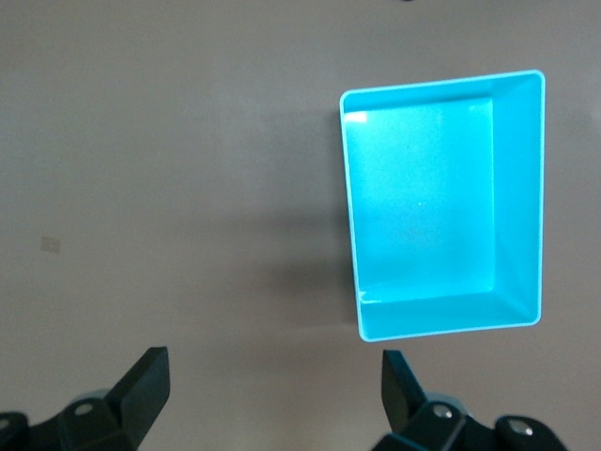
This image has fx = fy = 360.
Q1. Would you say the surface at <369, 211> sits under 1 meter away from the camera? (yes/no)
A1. Yes

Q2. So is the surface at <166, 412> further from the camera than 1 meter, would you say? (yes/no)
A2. No

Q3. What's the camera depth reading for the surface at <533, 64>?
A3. About 0.522 meters

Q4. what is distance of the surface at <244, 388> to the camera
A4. About 0.608 meters

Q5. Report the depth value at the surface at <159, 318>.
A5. About 0.588 meters

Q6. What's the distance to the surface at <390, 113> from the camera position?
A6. About 0.530 meters

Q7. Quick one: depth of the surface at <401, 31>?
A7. About 0.515 meters

